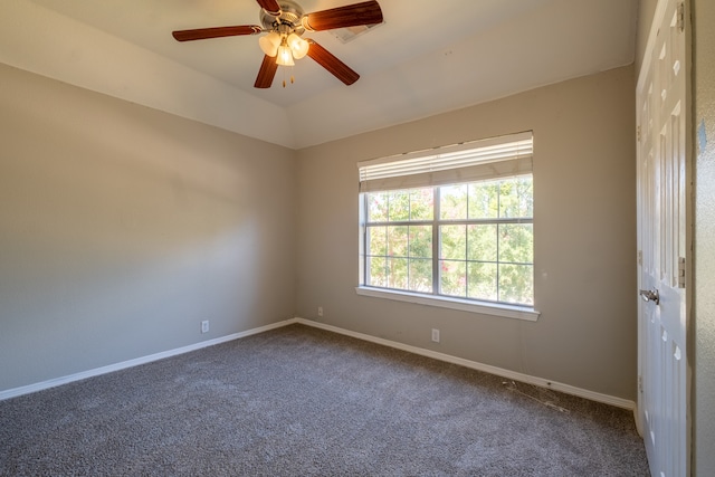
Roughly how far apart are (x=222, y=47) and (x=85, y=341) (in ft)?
9.21

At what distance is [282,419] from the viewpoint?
6.70ft

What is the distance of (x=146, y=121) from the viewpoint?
296cm

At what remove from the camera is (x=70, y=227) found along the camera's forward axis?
8.38ft

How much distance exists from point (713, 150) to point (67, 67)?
150 inches

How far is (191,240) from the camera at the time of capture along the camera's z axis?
328 centimetres

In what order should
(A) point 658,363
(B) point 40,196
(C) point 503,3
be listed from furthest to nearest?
(B) point 40,196, (C) point 503,3, (A) point 658,363

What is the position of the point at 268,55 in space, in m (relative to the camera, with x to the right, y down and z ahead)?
(-0.57, -1.18, 1.92)

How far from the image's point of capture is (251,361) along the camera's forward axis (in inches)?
118

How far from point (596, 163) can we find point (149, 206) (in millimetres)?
3942

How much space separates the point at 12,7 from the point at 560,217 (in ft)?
13.9

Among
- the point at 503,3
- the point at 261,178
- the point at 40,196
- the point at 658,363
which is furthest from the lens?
the point at 261,178

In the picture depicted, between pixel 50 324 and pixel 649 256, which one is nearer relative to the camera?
pixel 649 256

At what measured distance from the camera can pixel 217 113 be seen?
3367 mm

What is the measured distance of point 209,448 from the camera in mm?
1755

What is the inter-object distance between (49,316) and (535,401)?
3.91 m

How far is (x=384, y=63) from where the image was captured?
275 centimetres

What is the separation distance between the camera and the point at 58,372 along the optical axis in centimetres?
249

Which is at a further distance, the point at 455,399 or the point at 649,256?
the point at 455,399

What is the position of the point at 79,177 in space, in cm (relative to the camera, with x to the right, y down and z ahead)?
(-240, -53, 259)

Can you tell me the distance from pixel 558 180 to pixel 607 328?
46.4 inches

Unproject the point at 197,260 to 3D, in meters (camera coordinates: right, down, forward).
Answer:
(-1.78, 0.25, 3.33)

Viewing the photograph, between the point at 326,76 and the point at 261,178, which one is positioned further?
the point at 261,178
